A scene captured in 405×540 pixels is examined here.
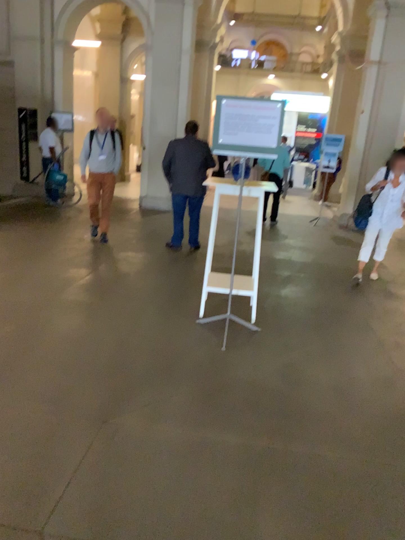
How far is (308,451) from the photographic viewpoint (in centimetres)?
230

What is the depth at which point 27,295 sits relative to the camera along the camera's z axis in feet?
13.2

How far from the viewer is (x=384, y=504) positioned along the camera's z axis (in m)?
2.01

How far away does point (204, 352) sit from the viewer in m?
3.28

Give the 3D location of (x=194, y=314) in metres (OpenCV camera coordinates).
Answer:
(-0.08, 0.41, 3.98)

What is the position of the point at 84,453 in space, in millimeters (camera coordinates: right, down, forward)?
(-574, 893, 2154)

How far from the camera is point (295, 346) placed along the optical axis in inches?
139

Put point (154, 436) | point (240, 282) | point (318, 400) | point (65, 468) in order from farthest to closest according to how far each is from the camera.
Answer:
point (240, 282), point (318, 400), point (154, 436), point (65, 468)

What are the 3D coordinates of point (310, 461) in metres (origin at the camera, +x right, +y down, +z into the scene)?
(0.53, 0.96, 2.22)

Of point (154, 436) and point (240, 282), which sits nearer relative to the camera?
point (154, 436)

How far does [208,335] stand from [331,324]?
1.18 metres

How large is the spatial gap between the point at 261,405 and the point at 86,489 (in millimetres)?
1137

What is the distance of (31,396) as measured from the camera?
256 cm

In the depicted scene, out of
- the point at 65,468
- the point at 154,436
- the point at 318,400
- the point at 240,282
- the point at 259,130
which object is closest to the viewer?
the point at 65,468

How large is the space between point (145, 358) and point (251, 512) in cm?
142

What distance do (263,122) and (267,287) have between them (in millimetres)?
2130

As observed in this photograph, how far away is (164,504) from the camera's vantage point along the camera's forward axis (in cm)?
189

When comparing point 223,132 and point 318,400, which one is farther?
point 223,132

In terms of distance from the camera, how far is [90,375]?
283 centimetres

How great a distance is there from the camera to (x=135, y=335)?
3453 mm

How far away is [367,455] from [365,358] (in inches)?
47.4

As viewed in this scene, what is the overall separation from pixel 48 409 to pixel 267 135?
2.30 m
